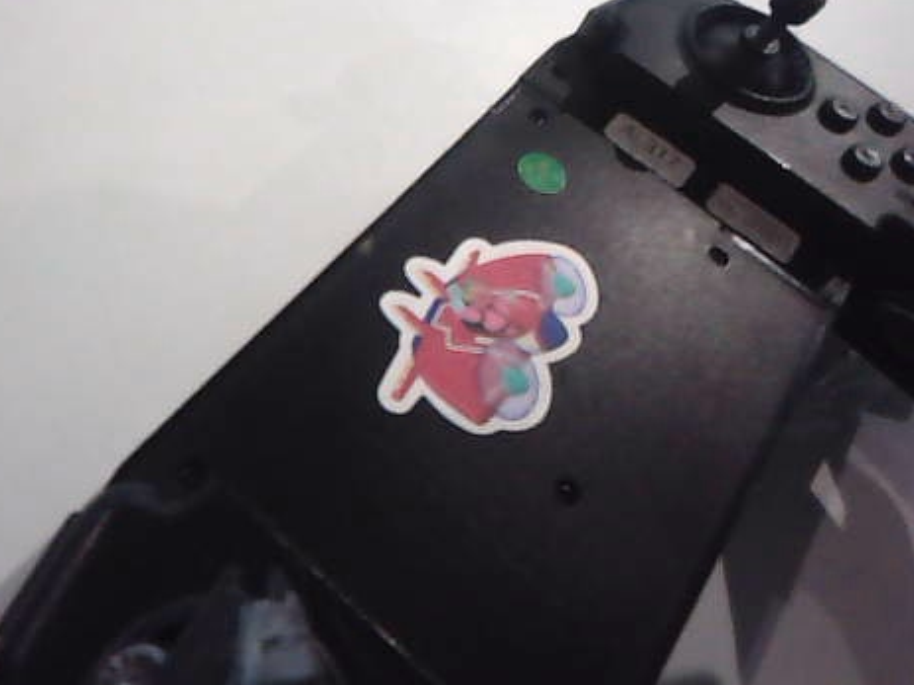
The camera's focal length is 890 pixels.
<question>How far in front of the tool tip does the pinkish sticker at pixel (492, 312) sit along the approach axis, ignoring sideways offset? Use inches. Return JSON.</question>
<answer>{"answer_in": 3.0}</answer>
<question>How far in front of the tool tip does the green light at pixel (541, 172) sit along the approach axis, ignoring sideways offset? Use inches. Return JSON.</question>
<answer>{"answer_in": 4.3}</answer>
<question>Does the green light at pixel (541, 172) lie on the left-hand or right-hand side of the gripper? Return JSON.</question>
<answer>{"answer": "right"}</answer>
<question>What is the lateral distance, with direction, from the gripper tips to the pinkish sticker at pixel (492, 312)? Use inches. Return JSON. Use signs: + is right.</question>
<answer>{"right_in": 1.5}</answer>
